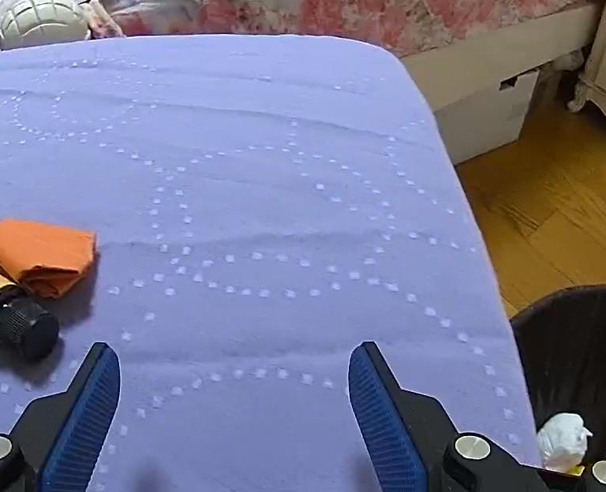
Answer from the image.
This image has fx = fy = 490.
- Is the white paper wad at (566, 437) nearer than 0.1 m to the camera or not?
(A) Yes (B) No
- (B) No
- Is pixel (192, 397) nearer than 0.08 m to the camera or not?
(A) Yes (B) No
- (B) No
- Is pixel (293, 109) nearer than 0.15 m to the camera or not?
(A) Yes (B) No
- (B) No
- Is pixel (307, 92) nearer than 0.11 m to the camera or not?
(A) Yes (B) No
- (B) No
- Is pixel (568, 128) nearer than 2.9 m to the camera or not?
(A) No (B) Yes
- (B) Yes
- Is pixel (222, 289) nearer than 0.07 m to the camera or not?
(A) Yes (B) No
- (B) No
